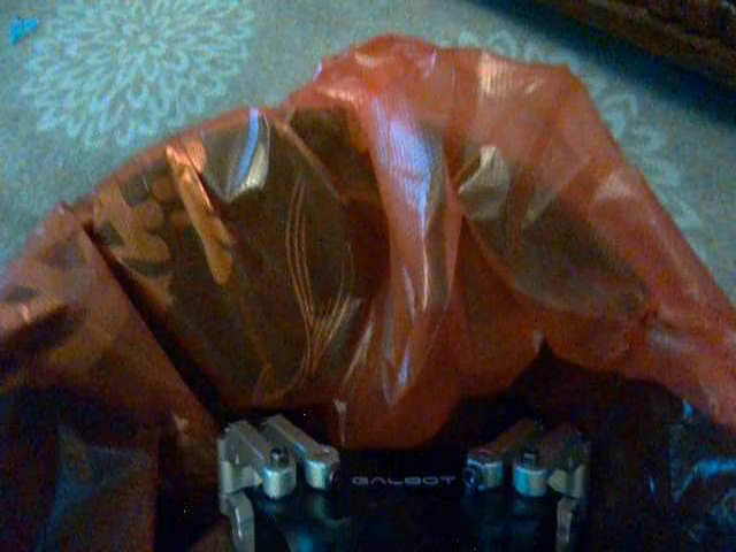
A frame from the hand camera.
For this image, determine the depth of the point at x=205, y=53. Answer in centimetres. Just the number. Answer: 54.8
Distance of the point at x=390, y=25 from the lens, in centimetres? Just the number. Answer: 56.7
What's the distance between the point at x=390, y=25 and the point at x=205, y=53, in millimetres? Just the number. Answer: 277
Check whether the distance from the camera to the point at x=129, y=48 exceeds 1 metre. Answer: No.
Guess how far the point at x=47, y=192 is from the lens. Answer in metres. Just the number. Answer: 0.453
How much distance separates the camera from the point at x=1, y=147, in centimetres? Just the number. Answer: 47.9
